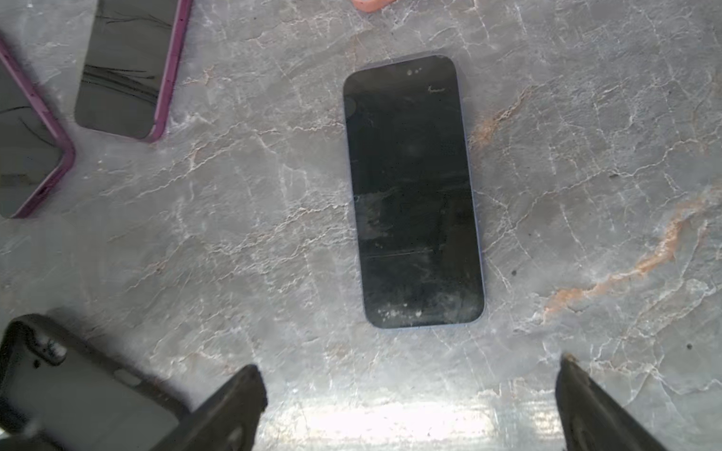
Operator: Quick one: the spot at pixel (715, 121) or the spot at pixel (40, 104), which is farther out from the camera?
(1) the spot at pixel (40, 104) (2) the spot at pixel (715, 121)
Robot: (1) the spot at pixel (40, 104)
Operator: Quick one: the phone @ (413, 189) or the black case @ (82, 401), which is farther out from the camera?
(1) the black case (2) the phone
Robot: (1) the black case
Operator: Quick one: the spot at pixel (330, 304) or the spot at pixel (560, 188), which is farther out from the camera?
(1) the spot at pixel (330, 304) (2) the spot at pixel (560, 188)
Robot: (1) the spot at pixel (330, 304)
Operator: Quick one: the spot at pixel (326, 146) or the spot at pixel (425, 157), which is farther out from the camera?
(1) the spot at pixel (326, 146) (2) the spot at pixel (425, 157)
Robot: (1) the spot at pixel (326, 146)
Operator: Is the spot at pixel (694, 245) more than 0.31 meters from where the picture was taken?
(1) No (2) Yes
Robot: (1) No
